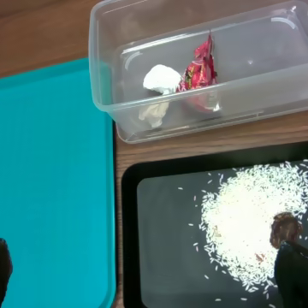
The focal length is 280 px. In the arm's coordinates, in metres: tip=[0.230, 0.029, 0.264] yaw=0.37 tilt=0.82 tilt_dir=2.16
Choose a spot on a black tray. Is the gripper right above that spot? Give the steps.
Black tray: pixel (157, 274)
Spot straight below the gripper: (192, 259)
Gap right in the image ~ -0.045 m
Gap up in the image ~ -0.017 m
Image right, in the arm's axes = (cos(yaw), sin(yaw)) = (cos(0.37), sin(0.37)) = (0.932, 0.362)
Image up, in the arm's axes = (-sin(yaw), cos(yaw)) = (-0.362, 0.932)
Move = gap right * image right + gap up * image up = -0.045 * (0.932, 0.362) + (-0.017) * (-0.362, 0.932) = (-0.036, -0.032) m
Goal = tip + move = (0.230, 0.029) + (-0.036, -0.032) = (0.194, -0.003) m
Length of the move = sqrt((-0.036)**2 + (-0.032)**2) = 0.048 m
Lined up (within 0.02 m)? 0.048 >= 0.02, so no
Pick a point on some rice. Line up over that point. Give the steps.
Rice: pixel (245, 223)
Spot straight below the gripper: (192, 259)
Gap right in the image ~ 0.068 m
Gap up in the image ~ 0.041 m
Image right, in the arm's axes = (cos(yaw), sin(yaw)) = (cos(0.37), sin(0.37)) = (0.932, 0.362)
Image up, in the arm's axes = (-sin(yaw), cos(yaw)) = (-0.362, 0.932)
Move = gap right * image right + gap up * image up = 0.068 * (0.932, 0.362) + 0.041 * (-0.362, 0.932) = (0.049, 0.063) m
Goal = tip + move = (0.230, 0.029) + (0.049, 0.063) = (0.279, 0.092) m
Length of the move = sqrt(0.049**2 + 0.063**2) = 0.080 m
Lined up before the move (within 0.02 m)? 0.080 >= 0.02, so no
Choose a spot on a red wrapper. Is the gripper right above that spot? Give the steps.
Red wrapper: pixel (199, 69)
Spot straight below the gripper: (192, 259)
Gap right in the image ~ 0.026 m
Gap up in the image ~ 0.254 m
Image right, in the arm's axes = (cos(yaw), sin(yaw)) = (cos(0.37), sin(0.37)) = (0.932, 0.362)
Image up, in the arm's axes = (-sin(yaw), cos(yaw)) = (-0.362, 0.932)
Move = gap right * image right + gap up * image up = 0.026 * (0.932, 0.362) + 0.254 * (-0.362, 0.932) = (-0.068, 0.246) m
Goal = tip + move = (0.230, 0.029) + (-0.068, 0.246) = (0.162, 0.275) m
Length of the move = sqrt((-0.068)**2 + 0.246**2) = 0.255 m
Lined up (within 0.02 m)? 0.255 >= 0.02, so no
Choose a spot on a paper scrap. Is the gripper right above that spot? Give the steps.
Paper scrap: pixel (161, 79)
Spot straight below the gripper: (192, 259)
Gap right in the image ~ -0.030 m
Gap up in the image ~ 0.251 m
Image right, in the arm's axes = (cos(yaw), sin(yaw)) = (cos(0.37), sin(0.37)) = (0.932, 0.362)
Image up, in the arm's axes = (-sin(yaw), cos(yaw)) = (-0.362, 0.932)
Move = gap right * image right + gap up * image up = -0.030 * (0.932, 0.362) + 0.251 * (-0.362, 0.932) = (-0.119, 0.223) m
Goal = tip + move = (0.230, 0.029) + (-0.119, 0.223) = (0.111, 0.252) m
Length of the move = sqrt((-0.119)**2 + 0.223**2) = 0.253 m
Lined up (within 0.02 m)? 0.253 >= 0.02, so no
